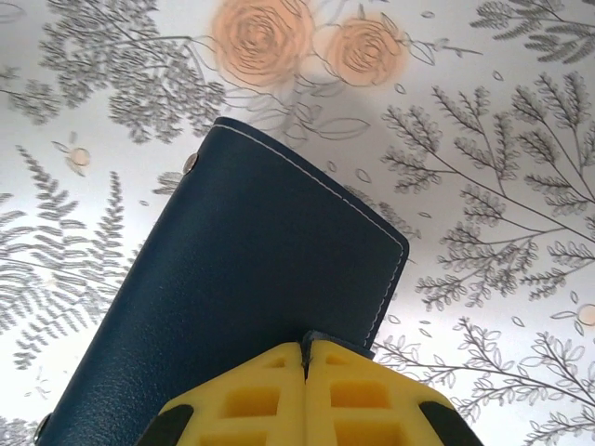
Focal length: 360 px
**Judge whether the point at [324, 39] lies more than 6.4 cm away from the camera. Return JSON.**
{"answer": true}

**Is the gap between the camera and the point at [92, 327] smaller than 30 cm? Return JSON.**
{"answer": true}

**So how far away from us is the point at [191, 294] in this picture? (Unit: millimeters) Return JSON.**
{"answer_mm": 91}

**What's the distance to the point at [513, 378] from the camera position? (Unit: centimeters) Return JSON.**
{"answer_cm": 14.9}

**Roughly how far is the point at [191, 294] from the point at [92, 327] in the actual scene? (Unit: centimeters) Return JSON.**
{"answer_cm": 9.8}

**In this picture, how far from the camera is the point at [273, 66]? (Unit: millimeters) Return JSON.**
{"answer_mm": 145}

